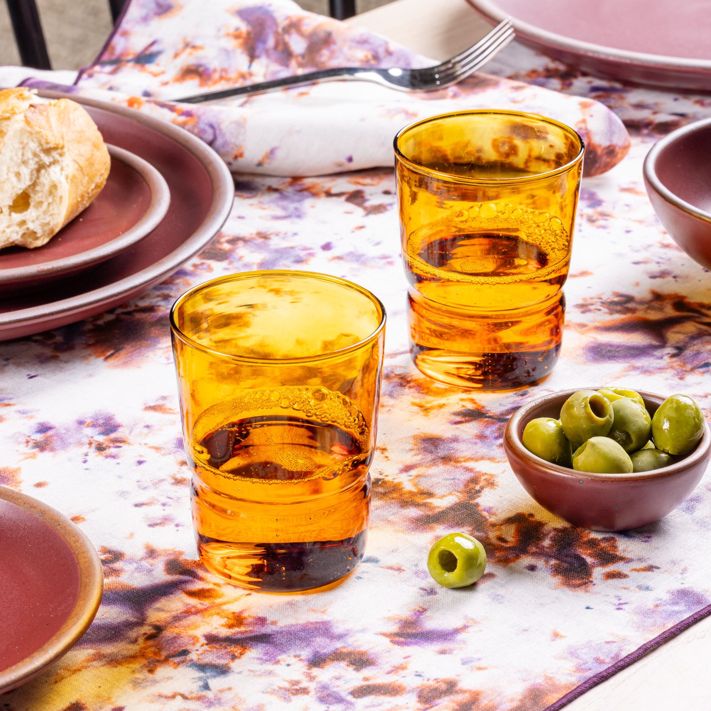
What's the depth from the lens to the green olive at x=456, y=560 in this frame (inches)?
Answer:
18.9 inches
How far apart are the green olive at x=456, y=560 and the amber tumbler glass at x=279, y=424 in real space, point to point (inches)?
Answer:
2.9 inches
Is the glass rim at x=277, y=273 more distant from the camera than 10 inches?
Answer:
Yes
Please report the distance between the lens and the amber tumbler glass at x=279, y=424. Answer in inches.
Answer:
18.6 inches
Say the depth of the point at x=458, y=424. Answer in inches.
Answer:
22.6 inches
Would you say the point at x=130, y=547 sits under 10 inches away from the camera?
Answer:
No
